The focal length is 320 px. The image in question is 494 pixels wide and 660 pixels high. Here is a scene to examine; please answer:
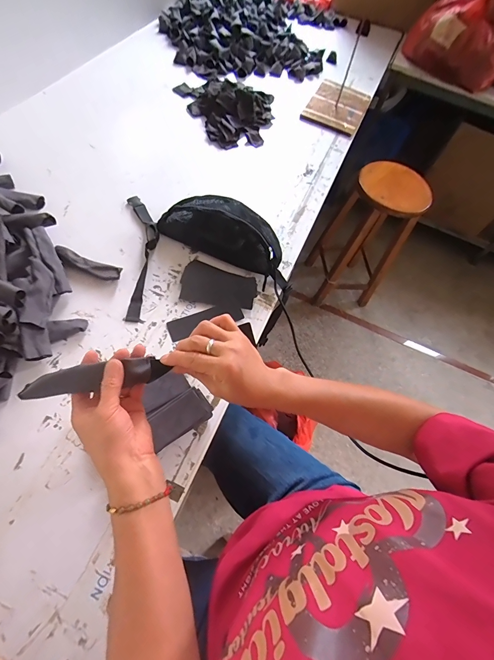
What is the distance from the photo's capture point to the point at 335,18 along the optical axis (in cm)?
136.5

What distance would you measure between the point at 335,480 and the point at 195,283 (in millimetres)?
467

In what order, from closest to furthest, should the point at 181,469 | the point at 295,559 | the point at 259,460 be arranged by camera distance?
the point at 295,559 < the point at 181,469 < the point at 259,460

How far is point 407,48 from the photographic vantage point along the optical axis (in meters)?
1.257

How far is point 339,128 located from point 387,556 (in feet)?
3.769

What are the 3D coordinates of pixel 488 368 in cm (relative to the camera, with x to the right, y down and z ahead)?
(121.5, 19.4, 159.3)

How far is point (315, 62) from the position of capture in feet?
3.740

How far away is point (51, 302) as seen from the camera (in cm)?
58.1

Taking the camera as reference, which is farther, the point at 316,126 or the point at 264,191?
the point at 316,126

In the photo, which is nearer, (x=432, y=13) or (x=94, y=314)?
(x=94, y=314)

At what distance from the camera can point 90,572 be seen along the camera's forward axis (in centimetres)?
42.9

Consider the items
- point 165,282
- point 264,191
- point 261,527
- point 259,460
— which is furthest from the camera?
point 264,191

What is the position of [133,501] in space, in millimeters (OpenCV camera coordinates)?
(-114, 171, 317)

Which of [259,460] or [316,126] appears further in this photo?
[316,126]

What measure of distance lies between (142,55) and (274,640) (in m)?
1.487

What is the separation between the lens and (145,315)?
2.034 feet

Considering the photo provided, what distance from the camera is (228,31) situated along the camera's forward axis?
3.623 feet

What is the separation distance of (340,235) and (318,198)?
0.694 meters

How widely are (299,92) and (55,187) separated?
34.74 inches

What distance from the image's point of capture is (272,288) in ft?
2.244

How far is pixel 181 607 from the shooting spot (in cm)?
31.7

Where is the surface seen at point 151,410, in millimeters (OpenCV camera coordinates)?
(-151, 126, 497)

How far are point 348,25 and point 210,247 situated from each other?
1377 millimetres
